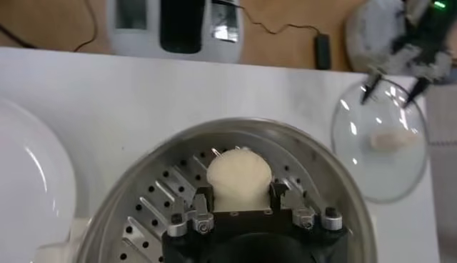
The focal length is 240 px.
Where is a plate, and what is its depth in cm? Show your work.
Location: (373, 124)
Edges: (348, 89), (415, 186)
Size in the image = sqrt((415 - 348)^2 + (186 - 89)^2) = 118 px
Actual size ≈ 28.6 cm
Distance = focal length * actual size / size in the image = 240 * 28.6 / 118 = 58.2 cm
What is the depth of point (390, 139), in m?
0.510
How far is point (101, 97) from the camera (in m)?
0.384
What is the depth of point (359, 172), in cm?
51.6
